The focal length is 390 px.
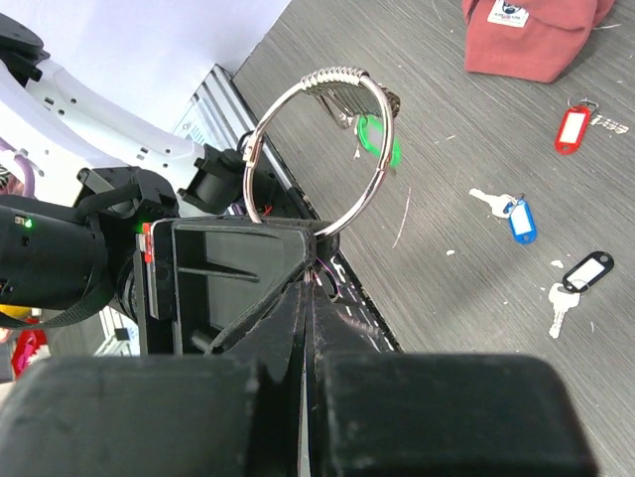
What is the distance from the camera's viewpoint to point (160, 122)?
790 millimetres

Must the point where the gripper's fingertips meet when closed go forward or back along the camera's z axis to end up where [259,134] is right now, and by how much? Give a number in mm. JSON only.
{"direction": "forward", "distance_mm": 50}

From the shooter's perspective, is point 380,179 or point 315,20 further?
point 315,20

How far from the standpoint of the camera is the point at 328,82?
178mm

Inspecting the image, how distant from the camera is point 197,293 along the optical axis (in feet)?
0.653

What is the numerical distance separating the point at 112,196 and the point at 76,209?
0.025 metres

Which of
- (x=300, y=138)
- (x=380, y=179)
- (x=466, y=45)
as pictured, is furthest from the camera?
(x=300, y=138)

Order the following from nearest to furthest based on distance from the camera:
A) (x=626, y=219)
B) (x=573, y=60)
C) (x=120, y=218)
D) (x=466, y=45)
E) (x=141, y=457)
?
(x=141, y=457), (x=120, y=218), (x=626, y=219), (x=573, y=60), (x=466, y=45)

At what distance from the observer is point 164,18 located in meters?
0.651

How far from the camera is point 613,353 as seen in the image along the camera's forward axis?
0.350 m

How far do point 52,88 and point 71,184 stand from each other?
0.166m

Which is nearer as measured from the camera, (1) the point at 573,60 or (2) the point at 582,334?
(2) the point at 582,334

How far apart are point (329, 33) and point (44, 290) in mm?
543

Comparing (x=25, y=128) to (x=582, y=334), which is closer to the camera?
(x=25, y=128)

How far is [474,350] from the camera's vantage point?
419mm

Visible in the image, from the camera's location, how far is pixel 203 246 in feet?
0.650

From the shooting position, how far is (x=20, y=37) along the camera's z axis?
0.380m

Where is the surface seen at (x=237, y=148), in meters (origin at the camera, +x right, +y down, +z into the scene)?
(-0.121, -0.153, 0.634)

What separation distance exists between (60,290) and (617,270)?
45.0 centimetres

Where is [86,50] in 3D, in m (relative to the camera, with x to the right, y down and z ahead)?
(-0.371, -0.317, 0.634)

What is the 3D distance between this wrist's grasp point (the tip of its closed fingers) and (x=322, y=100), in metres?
0.099

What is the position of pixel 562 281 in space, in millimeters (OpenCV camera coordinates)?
(246, 38, 379)

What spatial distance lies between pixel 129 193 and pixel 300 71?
0.425 m

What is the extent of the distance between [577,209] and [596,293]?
8.3cm

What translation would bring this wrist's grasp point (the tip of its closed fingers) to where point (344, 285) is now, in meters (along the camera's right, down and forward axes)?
(0.046, 0.040, 0.377)

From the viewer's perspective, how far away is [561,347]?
37.3cm

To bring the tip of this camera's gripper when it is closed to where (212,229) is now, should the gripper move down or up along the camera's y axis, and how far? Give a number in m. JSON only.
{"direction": "up", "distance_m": 0.024}
